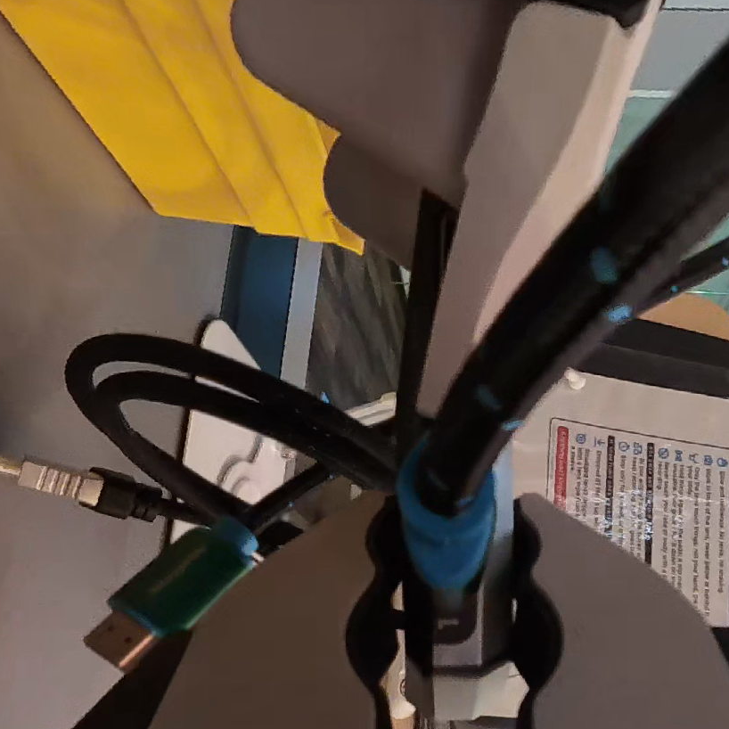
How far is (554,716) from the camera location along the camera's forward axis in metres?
0.071

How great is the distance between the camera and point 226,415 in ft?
0.603

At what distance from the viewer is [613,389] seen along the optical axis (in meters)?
0.429

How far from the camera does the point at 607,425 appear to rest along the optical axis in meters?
0.418

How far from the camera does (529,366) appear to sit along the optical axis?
0.217 ft
